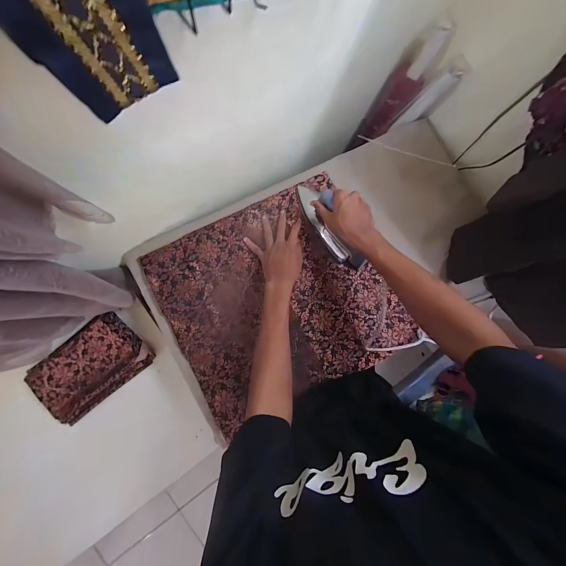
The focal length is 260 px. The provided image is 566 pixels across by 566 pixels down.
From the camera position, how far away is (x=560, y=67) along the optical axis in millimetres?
348

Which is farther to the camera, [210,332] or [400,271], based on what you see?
[210,332]

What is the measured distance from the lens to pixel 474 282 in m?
0.664

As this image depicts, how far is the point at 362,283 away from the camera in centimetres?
62.1

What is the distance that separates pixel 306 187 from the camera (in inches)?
24.74

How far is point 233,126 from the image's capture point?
48.4 cm

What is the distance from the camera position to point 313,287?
61.3 centimetres

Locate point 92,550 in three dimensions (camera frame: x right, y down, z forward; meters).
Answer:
(-0.948, 1.334, 1.317)

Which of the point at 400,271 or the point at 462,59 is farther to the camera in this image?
the point at 462,59

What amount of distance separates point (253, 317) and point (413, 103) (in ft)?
2.118

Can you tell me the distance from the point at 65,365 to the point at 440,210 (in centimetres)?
102.1

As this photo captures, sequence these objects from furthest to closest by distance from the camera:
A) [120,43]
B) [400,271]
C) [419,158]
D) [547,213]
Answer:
[419,158]
[547,213]
[400,271]
[120,43]

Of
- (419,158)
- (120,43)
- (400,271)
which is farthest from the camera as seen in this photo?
(419,158)

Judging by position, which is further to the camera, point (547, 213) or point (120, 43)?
point (547, 213)

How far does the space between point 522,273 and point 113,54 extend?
783mm

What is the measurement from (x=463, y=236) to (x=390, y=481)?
67.7 cm

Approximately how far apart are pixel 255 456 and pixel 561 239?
0.675 metres

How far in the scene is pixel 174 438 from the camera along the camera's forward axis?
106.6 cm

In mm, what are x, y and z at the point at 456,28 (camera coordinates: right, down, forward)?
(344, -505, 524)

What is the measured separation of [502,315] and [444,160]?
0.414 m

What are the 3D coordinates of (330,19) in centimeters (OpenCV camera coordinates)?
(7.2, -39.9, 40.0)

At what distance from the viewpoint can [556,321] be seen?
0.547m

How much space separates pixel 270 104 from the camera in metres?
0.470
